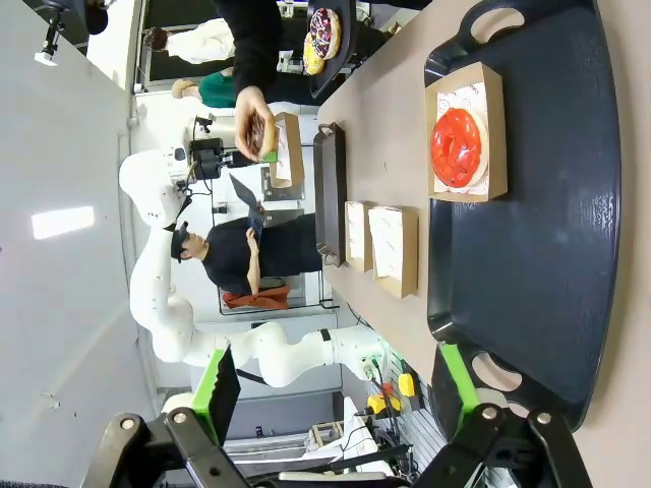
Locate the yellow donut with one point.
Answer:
(312, 63)

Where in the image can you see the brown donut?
(267, 134)

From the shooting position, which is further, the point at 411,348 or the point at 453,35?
the point at 411,348

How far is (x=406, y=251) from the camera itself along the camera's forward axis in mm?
582

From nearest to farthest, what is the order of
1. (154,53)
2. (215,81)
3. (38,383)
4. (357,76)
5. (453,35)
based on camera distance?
(453,35) → (357,76) → (38,383) → (215,81) → (154,53)

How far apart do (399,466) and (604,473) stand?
2.950ft

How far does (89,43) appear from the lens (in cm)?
305.3

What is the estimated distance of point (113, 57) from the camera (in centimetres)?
326.0

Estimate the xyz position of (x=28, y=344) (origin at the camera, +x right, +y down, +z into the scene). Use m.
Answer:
(-1.953, 0.593, 1.799)

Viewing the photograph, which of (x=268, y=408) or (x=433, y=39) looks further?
(x=268, y=408)

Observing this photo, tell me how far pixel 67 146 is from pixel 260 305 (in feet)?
9.229

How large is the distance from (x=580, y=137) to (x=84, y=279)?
3525 millimetres

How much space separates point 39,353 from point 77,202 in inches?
55.94

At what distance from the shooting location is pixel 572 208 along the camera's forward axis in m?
0.269

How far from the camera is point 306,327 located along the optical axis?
4.623 m

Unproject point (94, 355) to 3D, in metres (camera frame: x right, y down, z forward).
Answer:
(-2.115, 0.924, 2.798)

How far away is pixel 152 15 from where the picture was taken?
3447 mm

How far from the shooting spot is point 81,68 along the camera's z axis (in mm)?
2584

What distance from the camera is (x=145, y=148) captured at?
411.5cm
